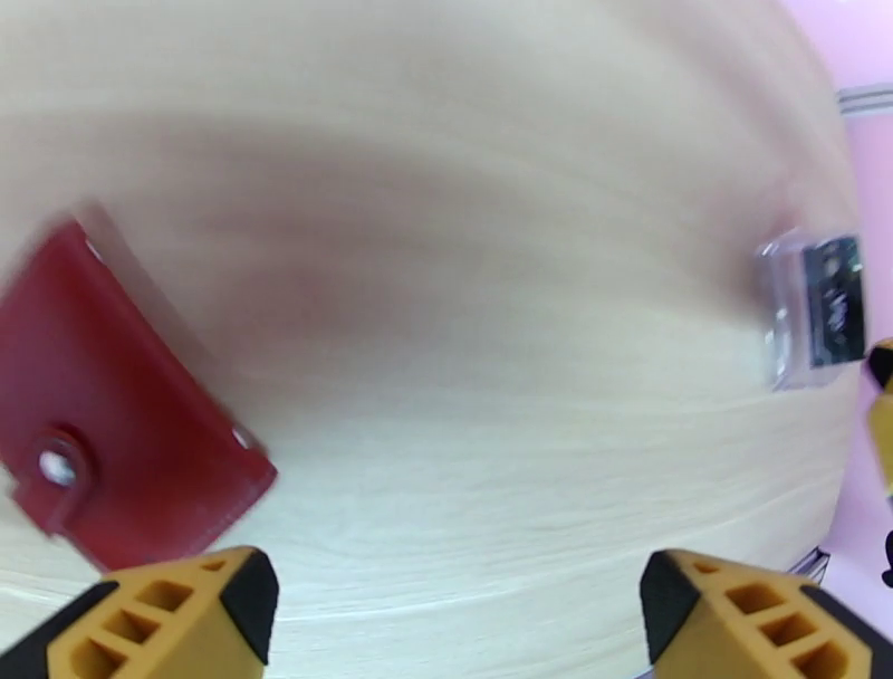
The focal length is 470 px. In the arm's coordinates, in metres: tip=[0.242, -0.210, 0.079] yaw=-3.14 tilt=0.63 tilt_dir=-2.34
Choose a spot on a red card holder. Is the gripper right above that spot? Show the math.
Red card holder: pixel (128, 465)
Spot straight below the gripper: (358, 480)
Gap right in the picture ~ -0.080 m
Gap up in the picture ~ 0.010 m
Picture right, in the arm's axes = (cos(yaw), sin(yaw)) = (cos(-3.14), sin(-3.14)) = (-1.000, -0.002)
Picture up, in the arm's axes = (-sin(yaw), cos(yaw)) = (0.002, -1.000)
Move = gap right * picture right + gap up * picture up = -0.080 * (-1.000, -0.002) + 0.010 * (0.002, -1.000) = (0.080, -0.010) m
Target = tip + move = (0.242, -0.210) + (0.080, -0.010) = (0.322, -0.220) m
Distance to move = sqrt(0.080**2 + (-0.010)**2) = 0.081 m
Lined up (within 0.02 m)? 0.081 >= 0.02, so no
